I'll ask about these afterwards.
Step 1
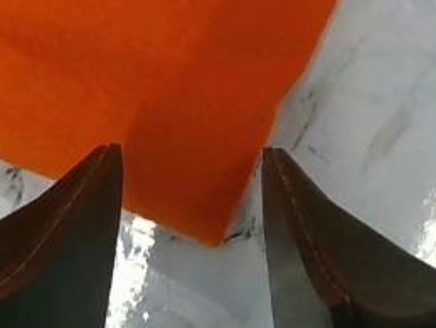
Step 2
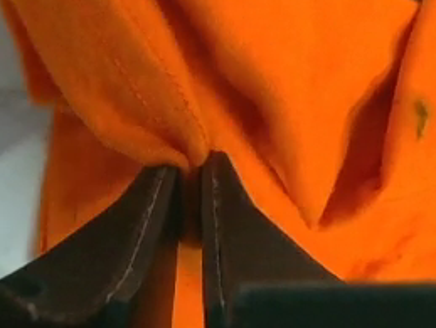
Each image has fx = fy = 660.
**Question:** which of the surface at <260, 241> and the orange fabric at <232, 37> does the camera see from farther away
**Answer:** orange fabric at <232, 37>

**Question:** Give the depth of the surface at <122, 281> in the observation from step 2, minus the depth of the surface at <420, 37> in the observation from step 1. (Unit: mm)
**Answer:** -90

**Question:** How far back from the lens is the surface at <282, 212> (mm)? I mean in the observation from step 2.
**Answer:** 181

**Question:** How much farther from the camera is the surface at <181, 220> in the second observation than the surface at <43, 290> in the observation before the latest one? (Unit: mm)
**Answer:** 45

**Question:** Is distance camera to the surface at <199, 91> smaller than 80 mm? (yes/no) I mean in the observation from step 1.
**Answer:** no

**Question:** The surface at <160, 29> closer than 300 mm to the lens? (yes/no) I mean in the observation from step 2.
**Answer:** yes

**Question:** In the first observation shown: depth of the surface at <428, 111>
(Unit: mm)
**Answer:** 173

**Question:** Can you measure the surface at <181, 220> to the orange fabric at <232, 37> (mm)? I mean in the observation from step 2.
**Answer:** 43

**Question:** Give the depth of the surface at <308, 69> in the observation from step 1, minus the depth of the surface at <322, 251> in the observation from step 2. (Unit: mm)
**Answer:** -77

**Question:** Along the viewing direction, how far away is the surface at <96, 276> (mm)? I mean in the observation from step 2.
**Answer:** 80

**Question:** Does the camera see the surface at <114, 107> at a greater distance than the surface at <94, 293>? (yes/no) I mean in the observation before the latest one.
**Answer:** yes

